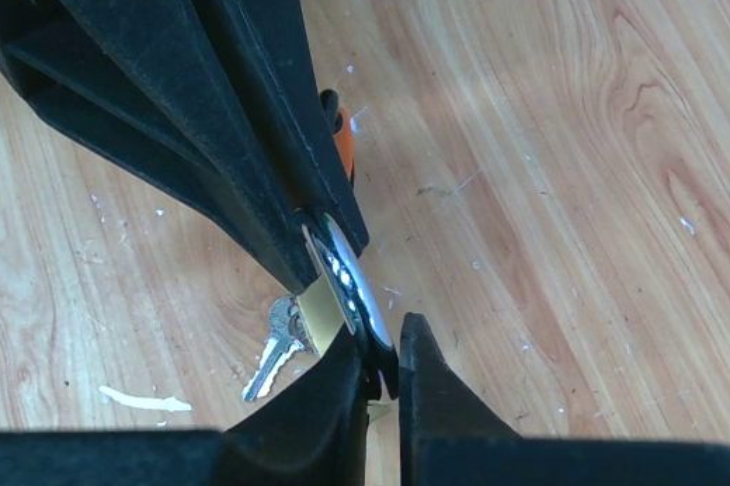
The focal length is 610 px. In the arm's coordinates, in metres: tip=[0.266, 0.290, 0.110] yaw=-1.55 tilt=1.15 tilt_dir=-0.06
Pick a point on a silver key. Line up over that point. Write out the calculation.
Silver key: pixel (287, 326)
Going straight down, the gripper lands at: (357, 364)
Offset right in the picture ≈ -0.028 m
Offset up in the picture ≈ 0.014 m
Picture right, in the arm's axes = (cos(yaw), sin(yaw)) = (cos(-1.55), sin(-1.55)) = (0.021, -1.000)
Picture up, in the arm's axes = (-sin(yaw), cos(yaw)) = (1.000, 0.021)
Move = offset right × picture right + offset up × picture up = -0.028 × (0.021, -1.000) + 0.014 × (1.000, 0.021) = (0.013, 0.028) m
Goal = tip + move = (0.266, 0.290) + (0.013, 0.028) = (0.279, 0.318) m
Distance to move = √(0.013² + 0.028²) = 0.031 m
Already lined up (within 0.02 m)? 0.031 ≥ 0.02, so no
